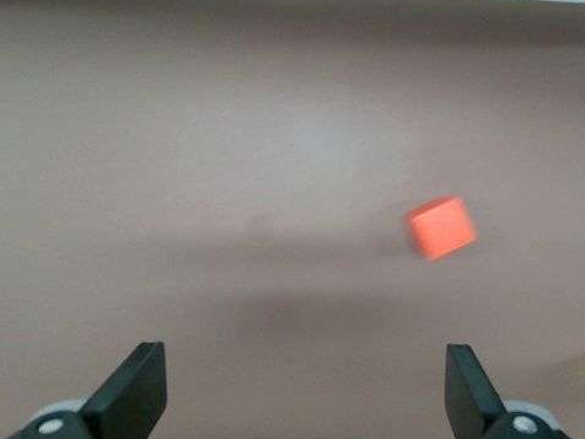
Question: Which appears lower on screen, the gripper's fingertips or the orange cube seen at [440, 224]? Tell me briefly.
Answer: In the image, the gripper's fingertips appear lower than the orange cube seen at [440, 224].

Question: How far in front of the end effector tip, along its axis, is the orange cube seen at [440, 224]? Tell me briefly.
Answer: The orange cube seen at [440, 224]: 13.0 inches.

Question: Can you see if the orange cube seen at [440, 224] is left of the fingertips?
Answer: No.

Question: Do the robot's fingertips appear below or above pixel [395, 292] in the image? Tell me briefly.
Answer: The robot's fingertips appear below pixel [395, 292] in the image.

